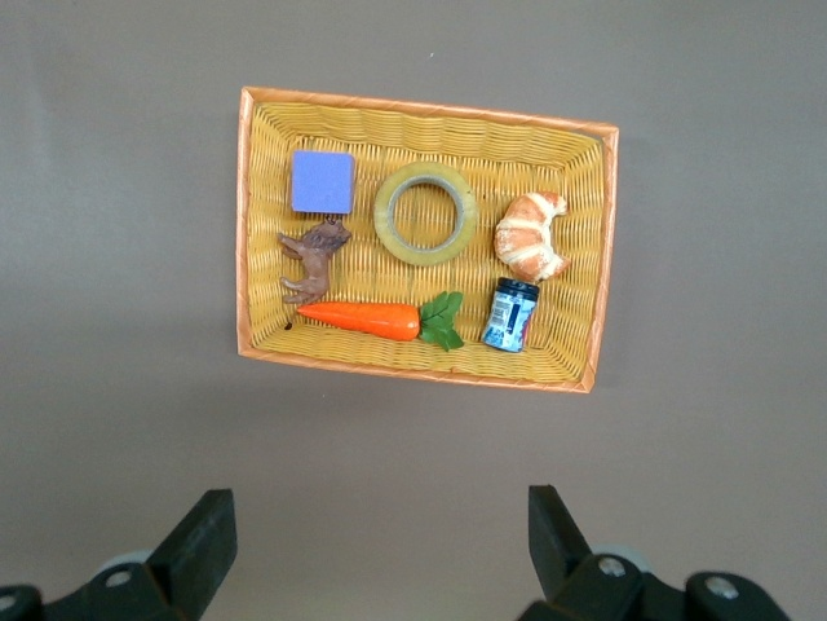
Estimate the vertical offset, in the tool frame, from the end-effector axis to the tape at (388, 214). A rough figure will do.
up: 12 centimetres
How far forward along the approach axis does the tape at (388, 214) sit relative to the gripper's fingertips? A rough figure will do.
39 centimetres
